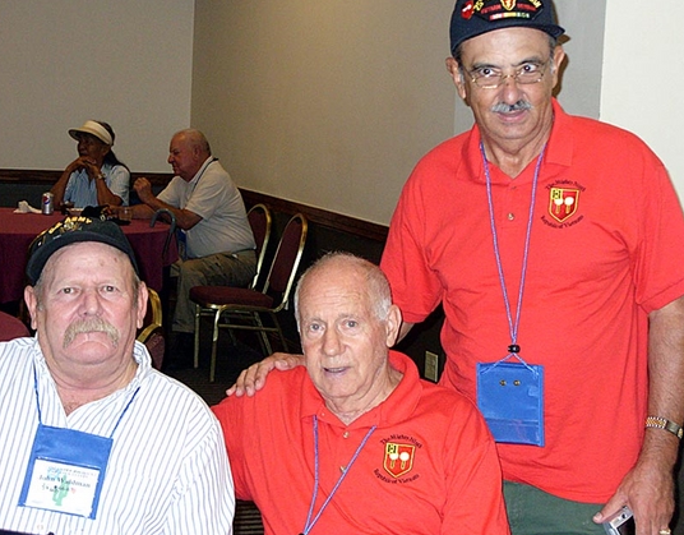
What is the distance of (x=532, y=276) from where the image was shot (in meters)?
2.04

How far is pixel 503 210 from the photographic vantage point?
209cm

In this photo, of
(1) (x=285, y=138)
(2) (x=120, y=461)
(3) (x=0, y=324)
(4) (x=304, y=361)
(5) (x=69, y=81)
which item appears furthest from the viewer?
(5) (x=69, y=81)

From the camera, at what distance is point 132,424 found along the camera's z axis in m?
1.79

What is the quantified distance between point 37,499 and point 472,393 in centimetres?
90

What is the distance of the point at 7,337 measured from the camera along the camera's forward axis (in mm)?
2805

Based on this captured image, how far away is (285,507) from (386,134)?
3597 millimetres

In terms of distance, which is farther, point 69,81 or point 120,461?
point 69,81

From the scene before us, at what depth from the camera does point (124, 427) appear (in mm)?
1791

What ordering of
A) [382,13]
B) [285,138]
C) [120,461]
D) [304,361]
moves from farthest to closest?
[285,138], [382,13], [304,361], [120,461]

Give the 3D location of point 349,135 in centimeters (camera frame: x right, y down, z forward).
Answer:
(4, -76, 586)

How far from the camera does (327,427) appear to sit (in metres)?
1.99

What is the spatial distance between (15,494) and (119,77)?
7.68m

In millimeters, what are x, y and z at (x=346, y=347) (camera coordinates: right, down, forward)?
(9, 154, 1939)

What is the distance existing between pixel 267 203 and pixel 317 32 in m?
1.40

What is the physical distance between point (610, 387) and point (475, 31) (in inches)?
29.8

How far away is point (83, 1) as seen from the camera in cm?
884

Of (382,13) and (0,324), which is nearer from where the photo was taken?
(0,324)

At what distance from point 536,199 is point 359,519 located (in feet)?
2.39

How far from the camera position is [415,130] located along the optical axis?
501 cm

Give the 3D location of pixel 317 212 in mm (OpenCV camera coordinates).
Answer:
(-153, -337, 6196)

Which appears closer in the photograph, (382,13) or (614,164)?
(614,164)

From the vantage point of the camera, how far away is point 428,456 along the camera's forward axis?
1.89 meters
